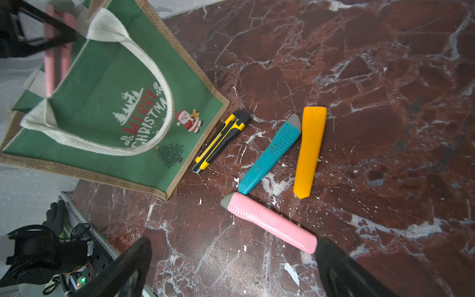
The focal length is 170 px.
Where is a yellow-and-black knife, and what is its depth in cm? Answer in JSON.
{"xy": [221, 140], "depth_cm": 33.6}
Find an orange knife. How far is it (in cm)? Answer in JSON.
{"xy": [309, 151], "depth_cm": 26.0}
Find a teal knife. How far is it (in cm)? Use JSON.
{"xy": [270, 156], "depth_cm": 28.4}
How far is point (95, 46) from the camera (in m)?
0.196
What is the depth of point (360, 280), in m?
0.064
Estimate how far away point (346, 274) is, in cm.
7.0
